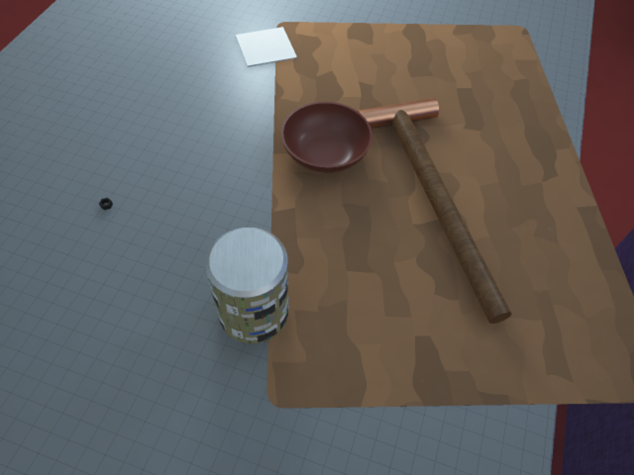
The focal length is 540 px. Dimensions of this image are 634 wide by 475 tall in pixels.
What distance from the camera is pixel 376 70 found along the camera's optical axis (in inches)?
31.55

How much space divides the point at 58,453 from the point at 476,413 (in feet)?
1.28

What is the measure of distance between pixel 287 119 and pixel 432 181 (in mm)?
199

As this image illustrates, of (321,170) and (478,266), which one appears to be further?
(321,170)

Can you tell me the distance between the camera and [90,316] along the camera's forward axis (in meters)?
0.56

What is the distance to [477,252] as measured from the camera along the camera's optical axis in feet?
1.96

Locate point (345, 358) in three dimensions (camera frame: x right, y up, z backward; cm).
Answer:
(2.9, -12.4, -54.8)

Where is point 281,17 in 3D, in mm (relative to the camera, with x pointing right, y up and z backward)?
(-57, 355, -867)

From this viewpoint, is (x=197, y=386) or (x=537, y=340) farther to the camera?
(x=537, y=340)

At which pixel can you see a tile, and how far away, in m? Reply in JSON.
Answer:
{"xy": [265, 47], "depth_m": 0.819}

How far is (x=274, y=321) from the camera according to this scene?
1.724 feet

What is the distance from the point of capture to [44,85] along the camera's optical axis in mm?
757

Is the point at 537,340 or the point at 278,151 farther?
the point at 278,151

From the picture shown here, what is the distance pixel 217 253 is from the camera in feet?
1.59

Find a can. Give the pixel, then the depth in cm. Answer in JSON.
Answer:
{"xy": [249, 284], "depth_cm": 46.7}

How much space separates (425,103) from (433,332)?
0.32 m

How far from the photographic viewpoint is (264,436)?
503 millimetres

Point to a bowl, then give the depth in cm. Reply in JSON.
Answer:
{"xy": [326, 137], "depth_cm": 71.6}

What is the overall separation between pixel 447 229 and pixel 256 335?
0.830 feet

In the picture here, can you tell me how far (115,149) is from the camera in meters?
0.69

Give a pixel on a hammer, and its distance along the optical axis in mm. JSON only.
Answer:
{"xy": [441, 199], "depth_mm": 638}
